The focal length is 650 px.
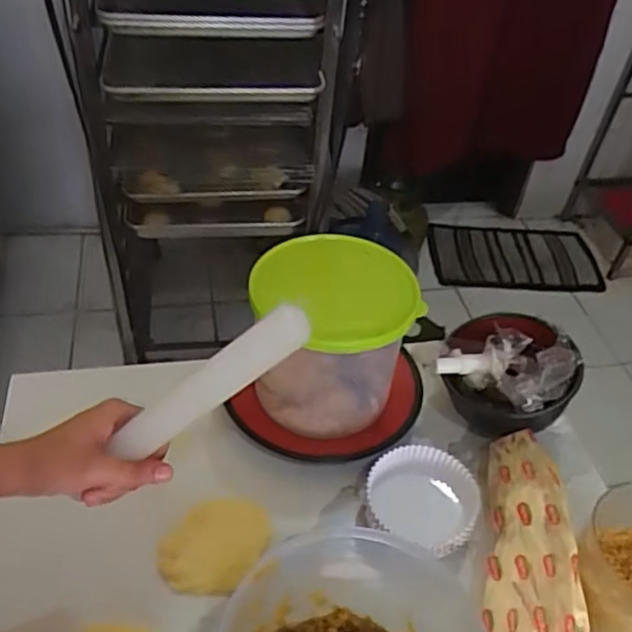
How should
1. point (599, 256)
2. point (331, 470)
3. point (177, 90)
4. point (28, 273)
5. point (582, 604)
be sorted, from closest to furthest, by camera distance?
point (582, 604) → point (331, 470) → point (177, 90) → point (28, 273) → point (599, 256)

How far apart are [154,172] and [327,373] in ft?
2.739

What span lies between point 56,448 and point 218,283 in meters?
1.745

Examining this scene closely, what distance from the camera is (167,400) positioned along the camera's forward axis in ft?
1.386

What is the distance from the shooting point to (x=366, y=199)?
6.344ft

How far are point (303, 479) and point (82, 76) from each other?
886mm

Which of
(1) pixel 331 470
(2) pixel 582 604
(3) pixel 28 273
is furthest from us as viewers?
(3) pixel 28 273

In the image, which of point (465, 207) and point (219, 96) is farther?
point (465, 207)

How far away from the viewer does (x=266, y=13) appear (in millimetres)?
1088

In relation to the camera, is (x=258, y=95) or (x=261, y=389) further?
(x=258, y=95)

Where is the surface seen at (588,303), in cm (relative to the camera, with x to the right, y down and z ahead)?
(93.8, -4.4, 223.4)

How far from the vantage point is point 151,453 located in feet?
1.410

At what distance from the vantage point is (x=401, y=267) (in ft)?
2.095

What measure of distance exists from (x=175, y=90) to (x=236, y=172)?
27.7 centimetres

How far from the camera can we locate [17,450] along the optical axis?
0.428 meters

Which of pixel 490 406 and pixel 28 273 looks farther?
pixel 28 273

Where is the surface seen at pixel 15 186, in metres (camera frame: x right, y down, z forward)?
(-0.861, -0.371, 1.903)

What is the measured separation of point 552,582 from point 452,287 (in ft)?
5.806

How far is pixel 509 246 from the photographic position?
250.8 centimetres

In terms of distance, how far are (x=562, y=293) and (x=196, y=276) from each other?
1249 millimetres

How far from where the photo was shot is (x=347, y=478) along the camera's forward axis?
0.639 metres

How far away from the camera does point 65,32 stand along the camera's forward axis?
1129 mm

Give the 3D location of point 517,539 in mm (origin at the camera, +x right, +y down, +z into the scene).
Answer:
(177, 196, 566)
